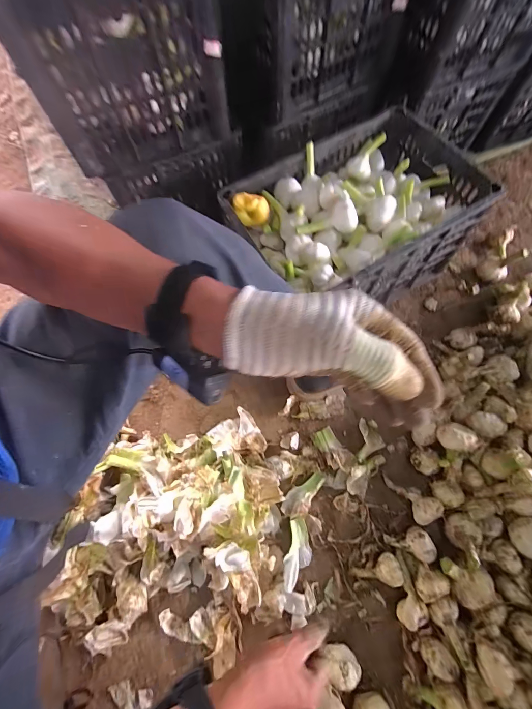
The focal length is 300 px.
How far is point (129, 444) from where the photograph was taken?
0.591 metres

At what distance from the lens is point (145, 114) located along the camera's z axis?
0.513 m

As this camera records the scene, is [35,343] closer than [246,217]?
Yes

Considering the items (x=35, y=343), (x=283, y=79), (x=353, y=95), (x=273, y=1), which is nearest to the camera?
(x=35, y=343)

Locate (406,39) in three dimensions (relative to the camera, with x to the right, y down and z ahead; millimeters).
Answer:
(275, -615, 581)

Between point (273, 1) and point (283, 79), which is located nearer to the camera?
point (273, 1)

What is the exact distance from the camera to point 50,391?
34.0 cm

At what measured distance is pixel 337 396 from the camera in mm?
643

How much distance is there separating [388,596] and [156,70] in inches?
36.93

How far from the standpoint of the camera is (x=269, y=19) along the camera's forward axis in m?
0.492

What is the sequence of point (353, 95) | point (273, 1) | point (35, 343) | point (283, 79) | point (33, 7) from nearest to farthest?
point (35, 343), point (33, 7), point (273, 1), point (283, 79), point (353, 95)

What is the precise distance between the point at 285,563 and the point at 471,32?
1.019 metres

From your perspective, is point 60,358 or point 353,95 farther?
point 353,95

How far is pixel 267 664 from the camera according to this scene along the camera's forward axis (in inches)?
13.12

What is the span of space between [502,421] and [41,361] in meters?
0.697

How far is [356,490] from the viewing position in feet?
1.858

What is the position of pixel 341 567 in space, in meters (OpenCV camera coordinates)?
(0.136, 0.383, 0.534)

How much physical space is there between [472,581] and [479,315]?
52.1 centimetres

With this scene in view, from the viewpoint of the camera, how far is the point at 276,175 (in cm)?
57.4

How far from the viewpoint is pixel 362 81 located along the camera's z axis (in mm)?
614

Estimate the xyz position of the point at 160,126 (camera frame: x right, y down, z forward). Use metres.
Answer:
(-0.191, -0.413, 0.540)

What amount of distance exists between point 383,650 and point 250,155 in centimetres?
96.6

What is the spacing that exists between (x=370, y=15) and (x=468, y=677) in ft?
3.574
